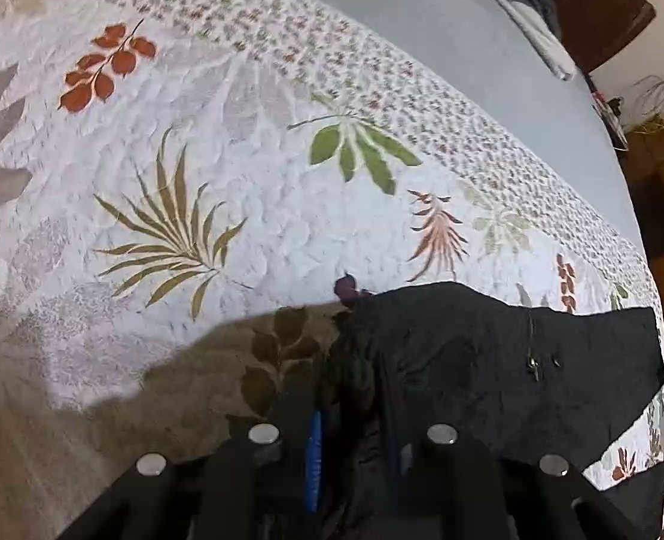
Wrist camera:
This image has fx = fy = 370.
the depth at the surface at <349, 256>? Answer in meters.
0.268 meters.
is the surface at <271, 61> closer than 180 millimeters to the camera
No.
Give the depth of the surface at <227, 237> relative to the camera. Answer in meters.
0.220 meters.
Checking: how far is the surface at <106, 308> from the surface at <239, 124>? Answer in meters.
0.157 meters.
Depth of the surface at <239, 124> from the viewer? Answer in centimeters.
24.8 centimeters.
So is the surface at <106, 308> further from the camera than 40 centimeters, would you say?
No.
